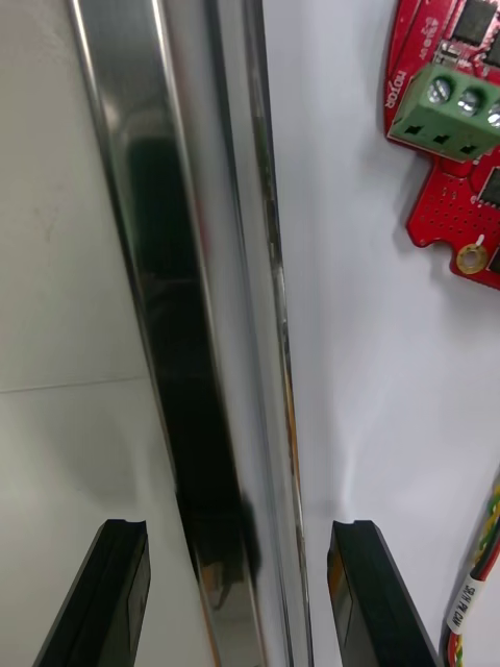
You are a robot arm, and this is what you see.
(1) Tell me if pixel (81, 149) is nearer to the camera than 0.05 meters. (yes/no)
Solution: no
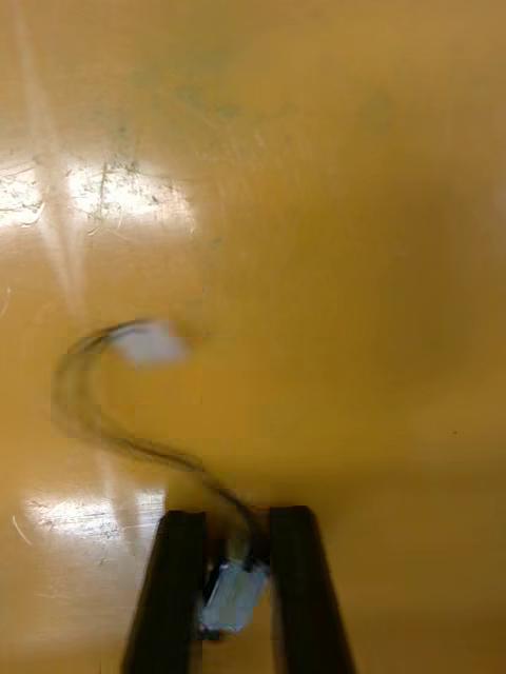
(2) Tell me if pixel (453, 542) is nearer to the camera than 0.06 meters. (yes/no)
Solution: no
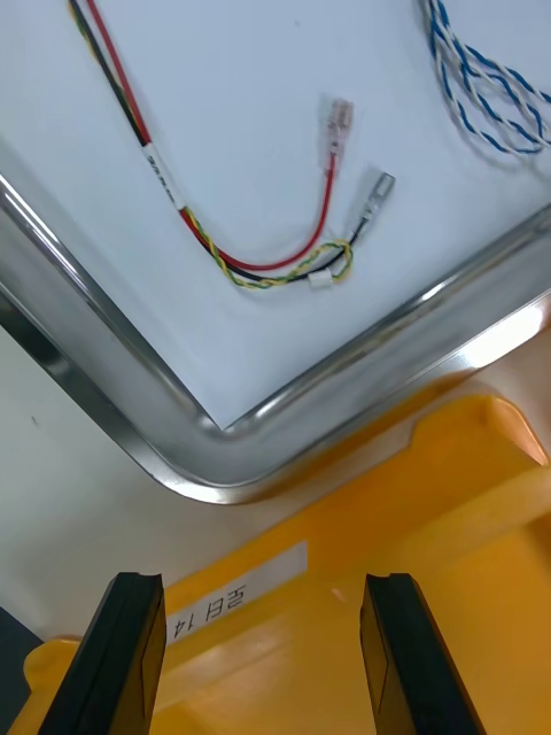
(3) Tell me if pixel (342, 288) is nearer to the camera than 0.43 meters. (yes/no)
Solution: yes
